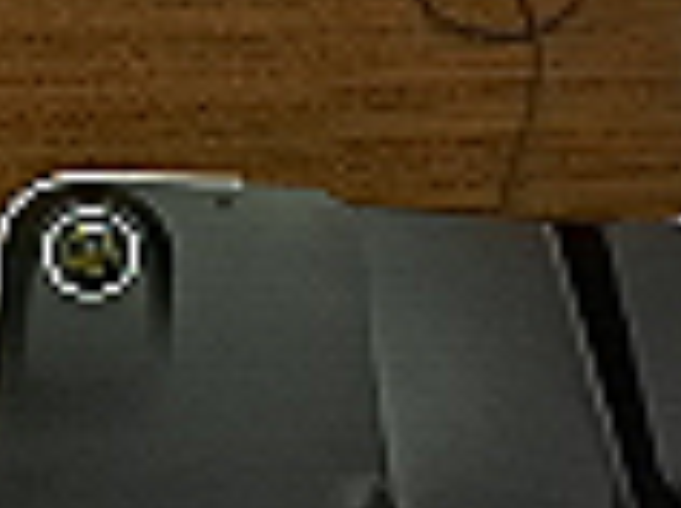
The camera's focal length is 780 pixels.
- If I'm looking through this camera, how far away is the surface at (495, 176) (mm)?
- 628 mm
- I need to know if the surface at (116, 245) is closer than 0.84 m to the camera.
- yep
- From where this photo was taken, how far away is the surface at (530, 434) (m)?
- 0.523 m
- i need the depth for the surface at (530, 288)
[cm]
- 57.4 cm
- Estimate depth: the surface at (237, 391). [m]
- 0.451 m
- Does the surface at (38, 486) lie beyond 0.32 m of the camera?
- yep
